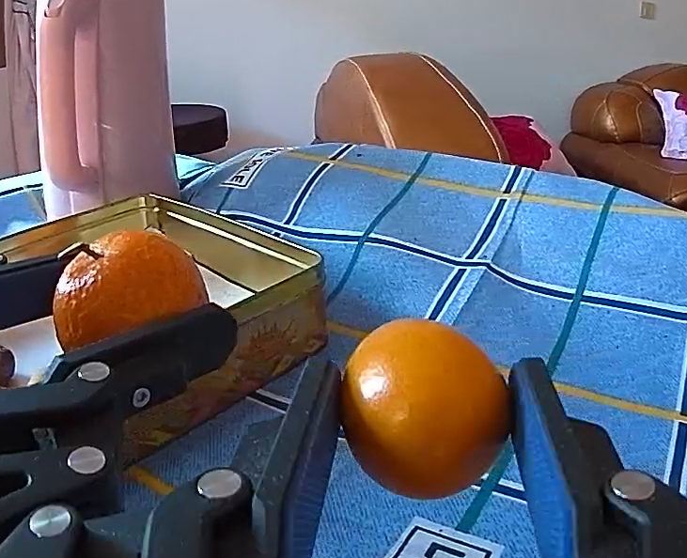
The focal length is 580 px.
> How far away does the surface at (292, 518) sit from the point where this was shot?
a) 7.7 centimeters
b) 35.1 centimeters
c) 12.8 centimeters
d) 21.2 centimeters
a)
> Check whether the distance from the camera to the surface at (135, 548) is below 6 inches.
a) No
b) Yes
b)
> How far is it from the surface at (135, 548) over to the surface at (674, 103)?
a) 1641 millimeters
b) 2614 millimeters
b)
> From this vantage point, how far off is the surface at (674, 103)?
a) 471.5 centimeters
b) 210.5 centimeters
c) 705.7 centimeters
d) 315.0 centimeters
b)
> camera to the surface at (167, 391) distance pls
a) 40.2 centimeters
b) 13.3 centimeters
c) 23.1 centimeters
b)
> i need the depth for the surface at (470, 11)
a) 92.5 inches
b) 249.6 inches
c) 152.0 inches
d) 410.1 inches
a)
